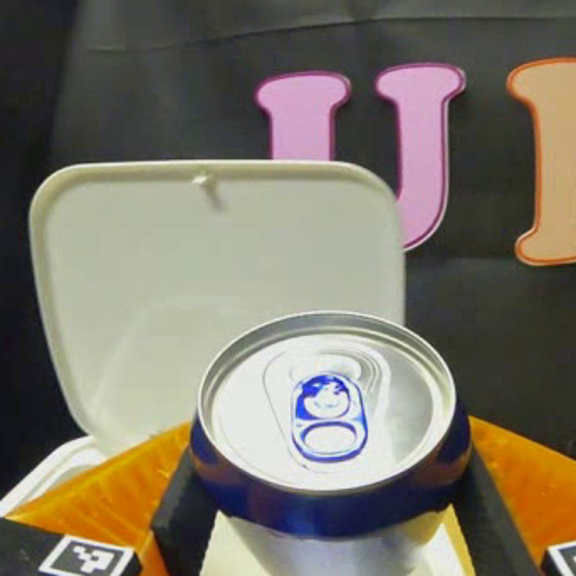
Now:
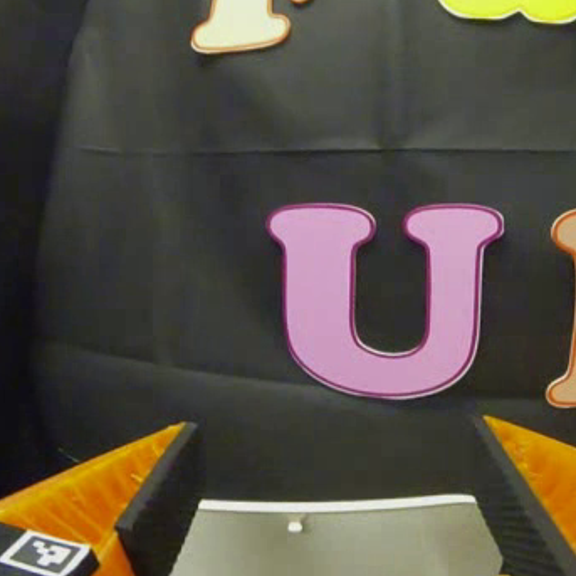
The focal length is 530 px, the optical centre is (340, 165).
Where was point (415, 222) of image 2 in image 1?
[385, 81]
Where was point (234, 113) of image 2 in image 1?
[226, 4]
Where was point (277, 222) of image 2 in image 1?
[264, 92]
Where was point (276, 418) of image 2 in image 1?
hidden
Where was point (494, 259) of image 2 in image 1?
[458, 113]
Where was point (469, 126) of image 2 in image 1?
[432, 2]
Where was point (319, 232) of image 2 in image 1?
[301, 98]
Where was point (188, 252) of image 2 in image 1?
[187, 130]
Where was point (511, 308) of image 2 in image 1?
[478, 161]
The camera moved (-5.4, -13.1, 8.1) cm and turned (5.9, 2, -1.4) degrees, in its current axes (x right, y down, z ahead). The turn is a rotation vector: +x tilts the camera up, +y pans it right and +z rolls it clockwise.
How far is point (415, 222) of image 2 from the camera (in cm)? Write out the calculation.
In image 1: (385, 81)
Lens distortion: too large to triangulate
Depth ≈ 66.1 cm
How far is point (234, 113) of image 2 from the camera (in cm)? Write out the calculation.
In image 1: (226, 4)
Lens distortion: too large to triangulate
Depth ≈ 75.9 cm
